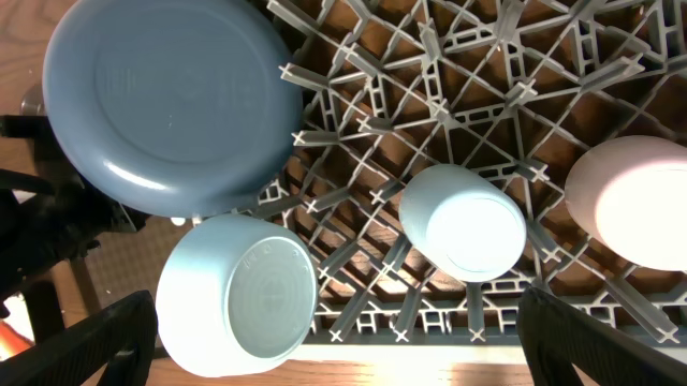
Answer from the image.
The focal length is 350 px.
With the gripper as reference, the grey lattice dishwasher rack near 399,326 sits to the right.
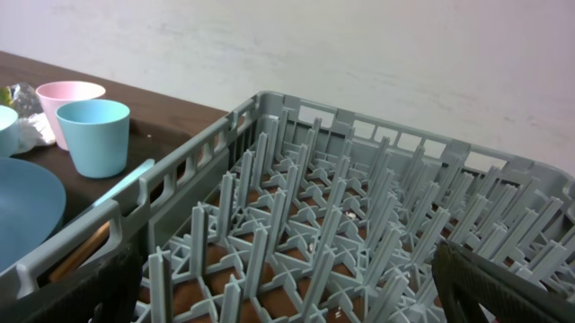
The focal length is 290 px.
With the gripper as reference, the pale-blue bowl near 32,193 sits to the left.
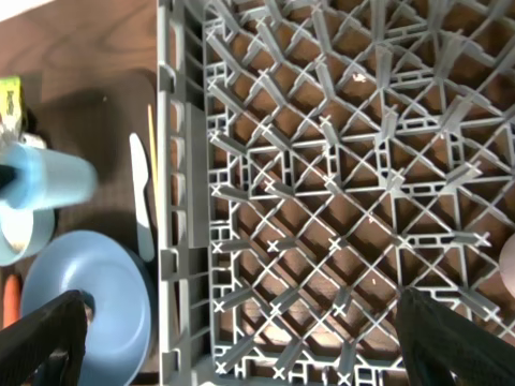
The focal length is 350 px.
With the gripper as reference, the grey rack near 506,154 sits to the right.
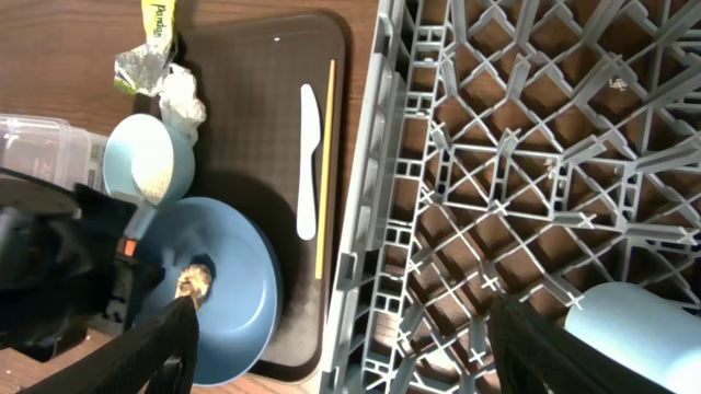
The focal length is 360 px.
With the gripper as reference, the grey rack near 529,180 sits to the right.
